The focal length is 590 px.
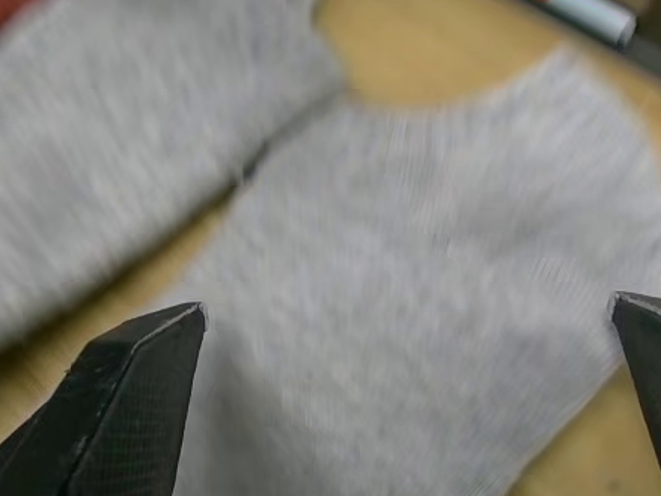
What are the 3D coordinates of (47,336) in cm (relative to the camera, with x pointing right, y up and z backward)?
(-6.2, -1.9, -13.2)

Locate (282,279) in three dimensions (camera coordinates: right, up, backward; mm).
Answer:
(-11, -7, -134)

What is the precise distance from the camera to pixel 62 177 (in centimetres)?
14.6

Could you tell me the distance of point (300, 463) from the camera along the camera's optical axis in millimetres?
114

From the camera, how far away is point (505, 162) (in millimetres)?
144

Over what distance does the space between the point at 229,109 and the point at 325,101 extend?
2.5cm

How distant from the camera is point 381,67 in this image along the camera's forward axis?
0.166 meters

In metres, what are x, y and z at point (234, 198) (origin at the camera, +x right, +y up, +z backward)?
(-0.023, 0.012, -0.145)

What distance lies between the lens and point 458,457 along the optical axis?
0.114m

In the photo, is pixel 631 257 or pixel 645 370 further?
pixel 631 257

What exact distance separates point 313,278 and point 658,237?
3.15 inches

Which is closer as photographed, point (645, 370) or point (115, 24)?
point (645, 370)

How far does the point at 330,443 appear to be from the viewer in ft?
0.378

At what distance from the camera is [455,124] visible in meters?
0.152

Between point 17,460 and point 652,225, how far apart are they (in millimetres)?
132

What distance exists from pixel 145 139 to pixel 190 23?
0.040m

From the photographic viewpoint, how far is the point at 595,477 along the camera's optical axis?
11.3 cm

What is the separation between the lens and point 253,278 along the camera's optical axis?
0.135 m

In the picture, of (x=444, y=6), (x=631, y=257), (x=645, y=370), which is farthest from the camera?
(x=444, y=6)

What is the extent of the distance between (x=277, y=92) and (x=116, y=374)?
0.101 m

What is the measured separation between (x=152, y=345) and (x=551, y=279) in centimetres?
8.7

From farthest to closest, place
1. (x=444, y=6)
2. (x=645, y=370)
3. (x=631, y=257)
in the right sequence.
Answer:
(x=444, y=6) → (x=631, y=257) → (x=645, y=370)
